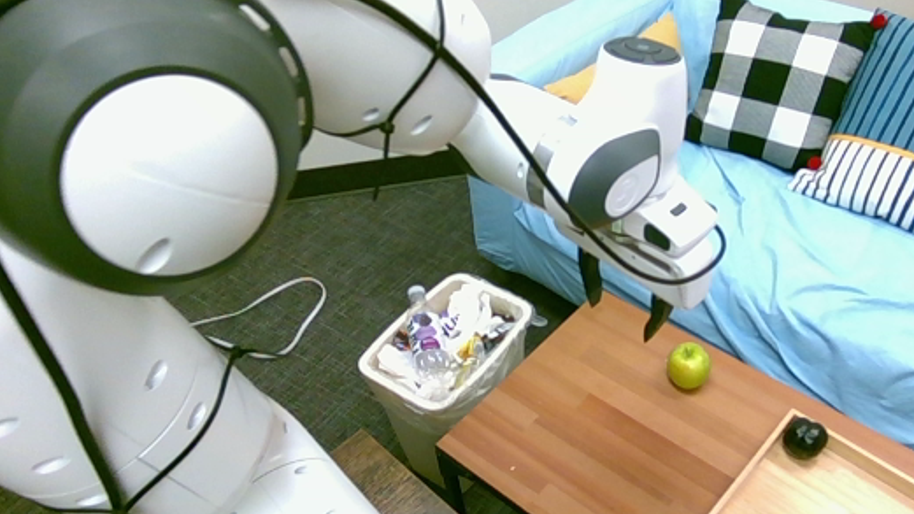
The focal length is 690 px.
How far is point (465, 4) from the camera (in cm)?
37.7
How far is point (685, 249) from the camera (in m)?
0.696
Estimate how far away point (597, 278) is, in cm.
85.2
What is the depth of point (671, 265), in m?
0.724
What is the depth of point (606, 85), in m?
0.594
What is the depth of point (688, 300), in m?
0.731
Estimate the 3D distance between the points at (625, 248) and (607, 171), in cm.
19.4
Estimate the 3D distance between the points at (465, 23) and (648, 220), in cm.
34.6
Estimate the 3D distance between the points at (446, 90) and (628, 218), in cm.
34.3
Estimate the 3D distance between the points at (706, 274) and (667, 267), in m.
0.041
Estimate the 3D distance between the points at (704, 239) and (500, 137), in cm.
23.6
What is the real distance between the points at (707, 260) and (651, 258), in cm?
5.9
